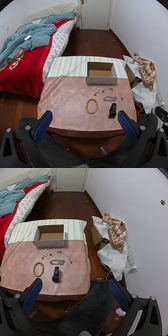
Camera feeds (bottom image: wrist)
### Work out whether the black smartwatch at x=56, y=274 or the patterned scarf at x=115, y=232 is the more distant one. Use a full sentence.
Of the black smartwatch at x=56, y=274 and the patterned scarf at x=115, y=232, the one with the larger depth is the patterned scarf.

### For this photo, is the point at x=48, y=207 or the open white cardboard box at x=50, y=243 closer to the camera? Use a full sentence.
In the comparison between the point at x=48, y=207 and the open white cardboard box at x=50, y=243, the closer to the camera is the open white cardboard box at x=50, y=243.

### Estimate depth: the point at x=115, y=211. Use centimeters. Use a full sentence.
The range from the camera to the point at x=115, y=211 is 93.1 cm.

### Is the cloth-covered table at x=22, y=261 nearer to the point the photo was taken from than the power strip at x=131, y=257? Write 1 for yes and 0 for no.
1

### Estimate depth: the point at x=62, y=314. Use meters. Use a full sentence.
Looking through the camera, the point at x=62, y=314 is about 0.621 m away.

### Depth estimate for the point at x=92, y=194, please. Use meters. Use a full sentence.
The camera is separated from the point at x=92, y=194 by 1.553 m.

